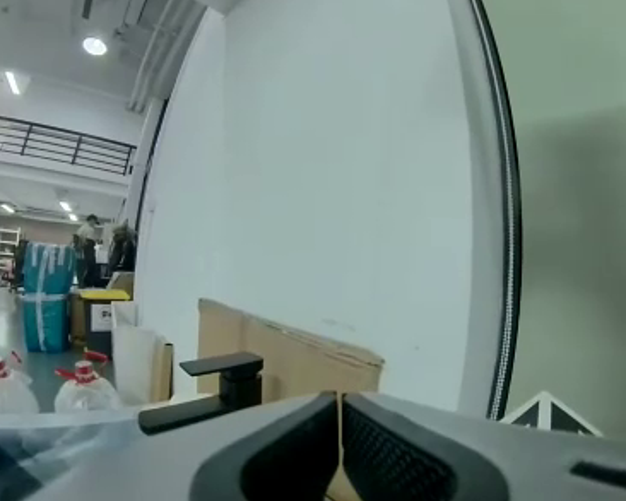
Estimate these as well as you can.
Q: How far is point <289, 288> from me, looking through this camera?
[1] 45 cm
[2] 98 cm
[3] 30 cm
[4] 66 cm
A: 1
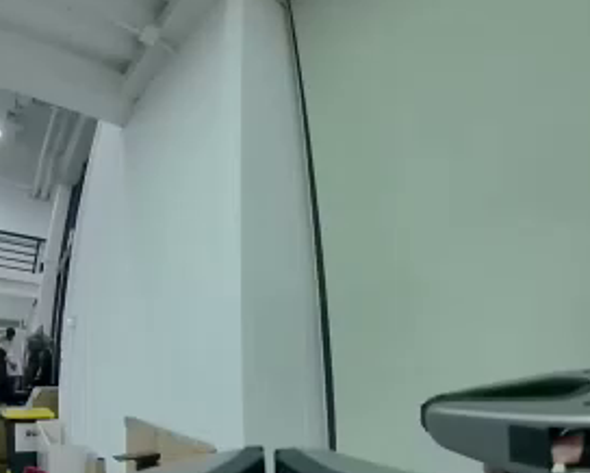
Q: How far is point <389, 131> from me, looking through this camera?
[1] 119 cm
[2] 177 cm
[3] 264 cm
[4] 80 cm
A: 4
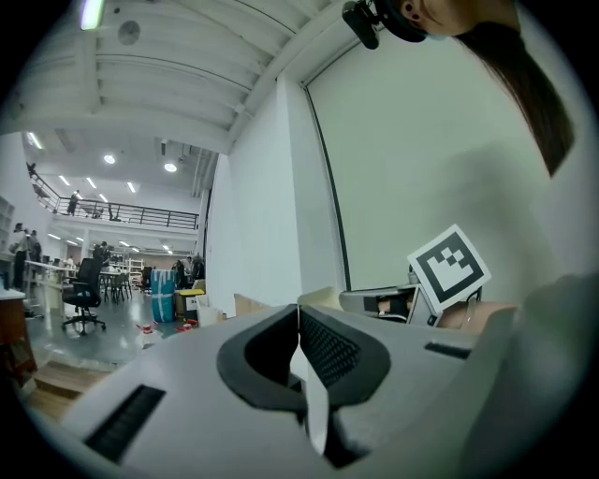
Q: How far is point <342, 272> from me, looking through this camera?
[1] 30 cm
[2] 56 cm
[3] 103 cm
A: 2
